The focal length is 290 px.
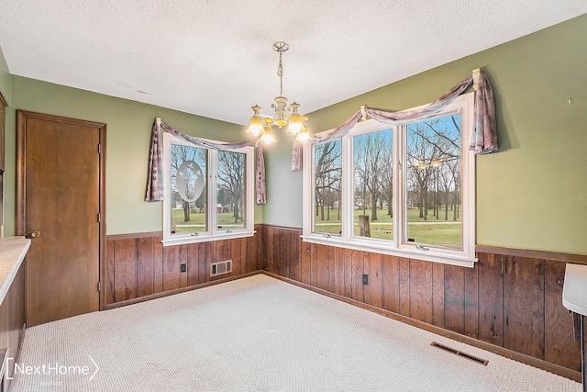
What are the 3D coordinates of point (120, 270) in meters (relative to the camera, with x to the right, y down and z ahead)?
(-2.11, 0.91, 3.51)

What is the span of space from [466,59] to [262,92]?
6.85 feet

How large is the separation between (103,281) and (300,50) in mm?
3340

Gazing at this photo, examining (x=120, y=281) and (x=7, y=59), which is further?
(x=120, y=281)

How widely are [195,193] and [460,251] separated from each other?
3.46 m

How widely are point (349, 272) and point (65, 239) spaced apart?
325 centimetres

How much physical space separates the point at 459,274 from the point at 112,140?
403 cm

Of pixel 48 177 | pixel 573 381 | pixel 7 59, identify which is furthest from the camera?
pixel 48 177

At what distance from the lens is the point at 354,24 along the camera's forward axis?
2.10 m

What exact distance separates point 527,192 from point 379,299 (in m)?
1.78

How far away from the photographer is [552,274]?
2.16m

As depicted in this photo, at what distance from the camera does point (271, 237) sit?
4773 millimetres

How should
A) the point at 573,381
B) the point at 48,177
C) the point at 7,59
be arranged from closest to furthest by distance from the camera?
the point at 573,381
the point at 7,59
the point at 48,177

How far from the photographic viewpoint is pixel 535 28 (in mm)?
2170

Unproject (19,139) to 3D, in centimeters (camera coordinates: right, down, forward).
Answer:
(-274, -57, 287)

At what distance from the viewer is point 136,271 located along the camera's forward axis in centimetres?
362

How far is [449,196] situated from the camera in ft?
9.25

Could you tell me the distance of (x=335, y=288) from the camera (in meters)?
3.75

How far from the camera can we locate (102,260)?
3375mm

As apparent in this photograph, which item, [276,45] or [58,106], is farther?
[58,106]

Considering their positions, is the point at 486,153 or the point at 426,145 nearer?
the point at 486,153

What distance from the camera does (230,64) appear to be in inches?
107

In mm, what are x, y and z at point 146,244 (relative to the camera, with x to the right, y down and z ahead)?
(-1903, 628, 3715)
